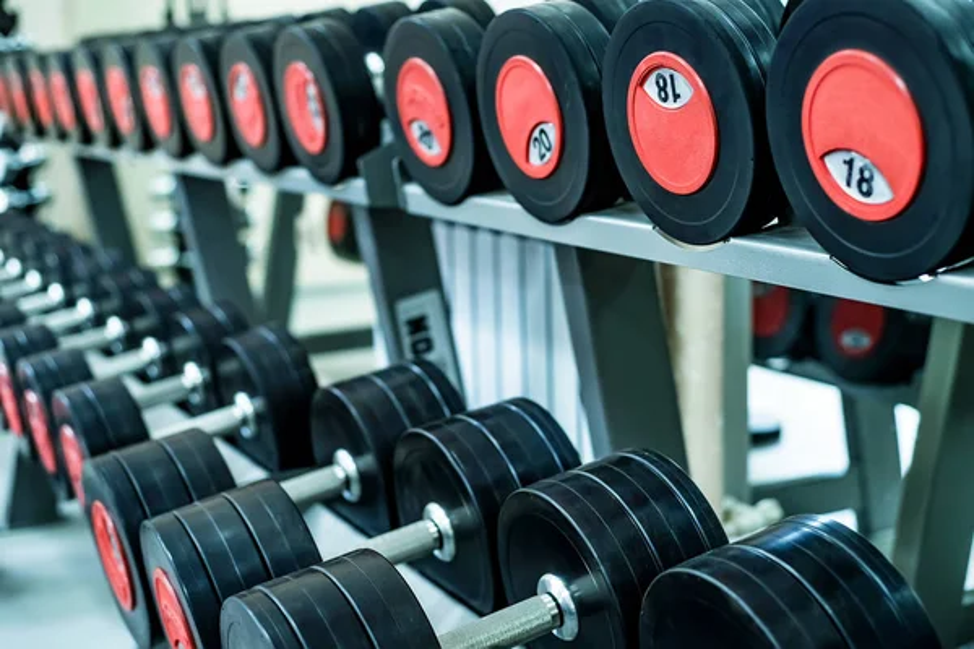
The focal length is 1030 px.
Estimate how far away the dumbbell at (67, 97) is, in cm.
219.5
